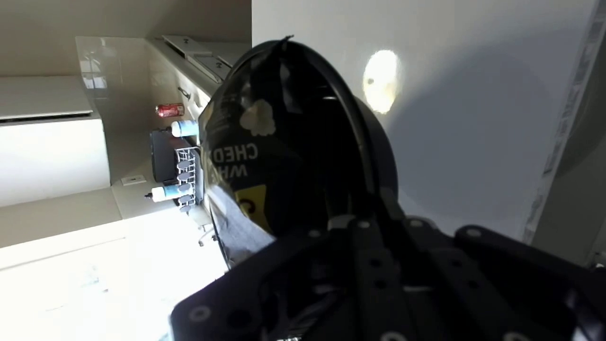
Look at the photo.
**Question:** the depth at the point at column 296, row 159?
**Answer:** 16.3 cm.

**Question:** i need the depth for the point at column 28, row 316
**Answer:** 147.8 cm.

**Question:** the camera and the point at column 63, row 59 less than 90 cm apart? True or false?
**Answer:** False.

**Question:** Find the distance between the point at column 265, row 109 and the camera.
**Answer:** 17.0 cm.

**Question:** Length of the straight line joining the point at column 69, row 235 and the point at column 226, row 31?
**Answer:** 149.3 cm.

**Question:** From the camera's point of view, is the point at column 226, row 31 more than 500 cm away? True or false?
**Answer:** False.

